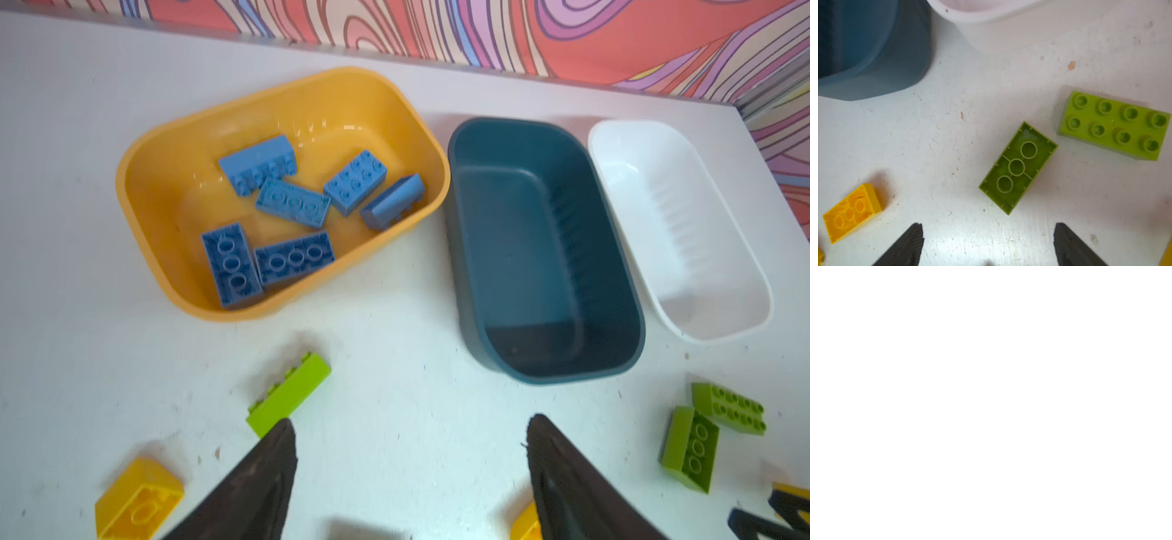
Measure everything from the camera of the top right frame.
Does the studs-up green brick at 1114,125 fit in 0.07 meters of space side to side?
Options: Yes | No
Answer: Yes
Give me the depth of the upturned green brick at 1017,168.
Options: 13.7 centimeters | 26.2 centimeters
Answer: 13.7 centimeters
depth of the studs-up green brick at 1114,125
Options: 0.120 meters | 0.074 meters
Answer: 0.120 meters
